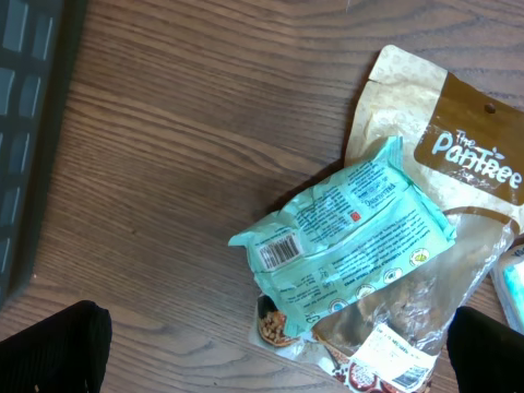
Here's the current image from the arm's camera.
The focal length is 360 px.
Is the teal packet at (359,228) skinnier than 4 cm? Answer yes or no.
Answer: no
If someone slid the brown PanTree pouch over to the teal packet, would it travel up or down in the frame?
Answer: down
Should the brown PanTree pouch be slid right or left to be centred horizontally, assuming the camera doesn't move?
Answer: left
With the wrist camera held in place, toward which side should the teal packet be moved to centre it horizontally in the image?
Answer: left
